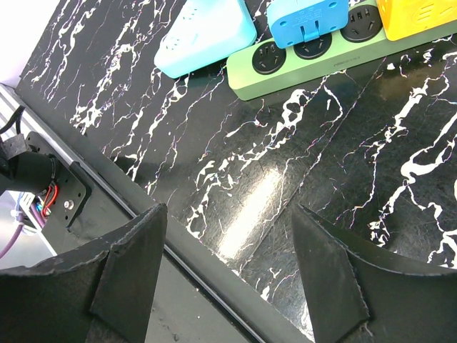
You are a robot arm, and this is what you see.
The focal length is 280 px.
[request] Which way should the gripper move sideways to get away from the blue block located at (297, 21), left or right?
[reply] Left.
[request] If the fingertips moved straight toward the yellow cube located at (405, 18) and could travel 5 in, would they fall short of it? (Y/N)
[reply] Y.
